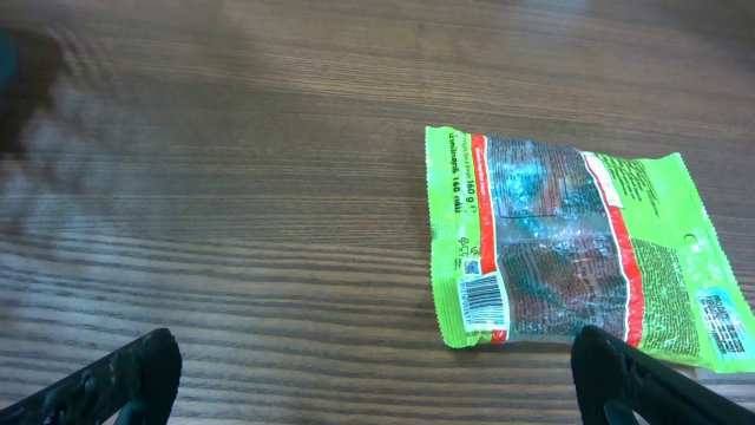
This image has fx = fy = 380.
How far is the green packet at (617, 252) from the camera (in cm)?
22.6
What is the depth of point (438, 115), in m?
0.28
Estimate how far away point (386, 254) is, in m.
0.22
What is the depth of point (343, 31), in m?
0.32
